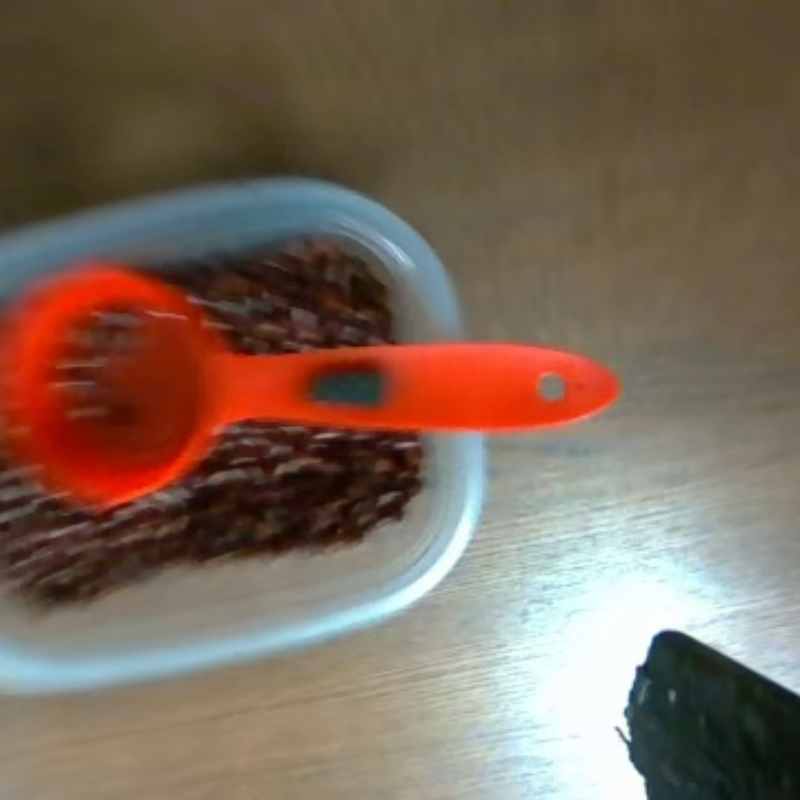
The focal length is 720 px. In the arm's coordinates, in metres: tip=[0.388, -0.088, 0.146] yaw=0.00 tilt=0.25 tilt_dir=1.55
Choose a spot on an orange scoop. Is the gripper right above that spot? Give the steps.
Orange scoop: pixel (114, 398)
Spot straight below the gripper: (297, 455)
Error right in the picture ≈ -0.048 m
Error up in the picture ≈ 0.016 m
Picture right, in the arm's axes = (cos(yaw), sin(yaw)) = (cos(0.00), sin(0.00)) = (1.000, 0.000)
Picture up, in the arm's axes = (-sin(yaw), cos(yaw)) = (0.000, 1.000)
Move = error right × picture right + error up × picture up = -0.048 × (1.000, 0.000) + 0.016 × (0.000, 1.000) = (-0.048, 0.016) m
Goal = tip + move = (0.388, -0.088) + (-0.048, 0.016) = (0.340, -0.072) m
Length of the move = √((-0.048)² + 0.016²) = 0.051 m
Lined up (within 0.02 m)? 0.051 ≥ 0.02, so no
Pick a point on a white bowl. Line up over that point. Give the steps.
White bowl: pixel (212, 614)
Spot straight below the gripper: (297, 455)
Error right in the picture ≈ -0.023 m
Error up in the picture ≈ -0.043 m
Picture right, in the arm's axes = (cos(yaw), sin(yaw)) = (cos(0.00), sin(0.00)) = (1.000, 0.000)
Picture up, in the arm's axes = (-sin(yaw), cos(yaw)) = (0.000, 1.000)
Move = error right × picture right + error up × picture up = -0.023 × (1.000, 0.000) + (-0.043) × (0.000, 1.000) = (-0.023, -0.043) m
Goal = tip + move = (0.388, -0.088) + (-0.023, -0.043) = (0.365, -0.131) m
Length of the move = √((-0.023)² + (-0.043)²) = 0.049 m
Lined up to begin with (within 0.02 m)? 0.049 ≥ 0.02, so no
